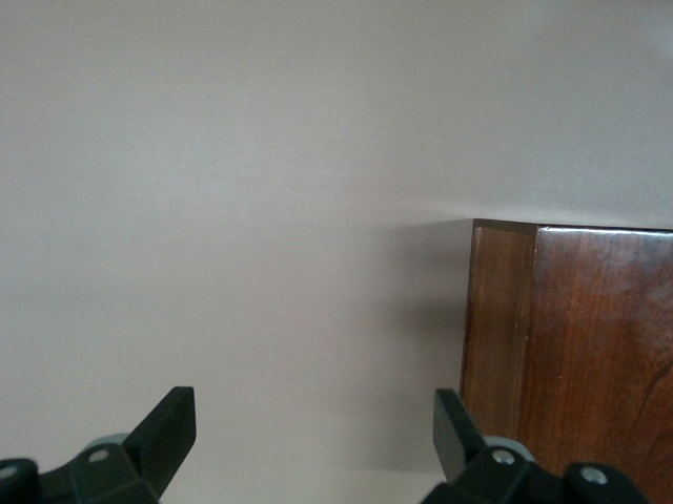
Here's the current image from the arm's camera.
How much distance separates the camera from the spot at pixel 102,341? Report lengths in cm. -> 64.1
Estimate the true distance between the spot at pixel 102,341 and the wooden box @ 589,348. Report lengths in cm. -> 67.0
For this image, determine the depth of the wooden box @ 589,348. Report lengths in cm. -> 40.1
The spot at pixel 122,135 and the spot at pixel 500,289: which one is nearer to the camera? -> spot at pixel 500,289
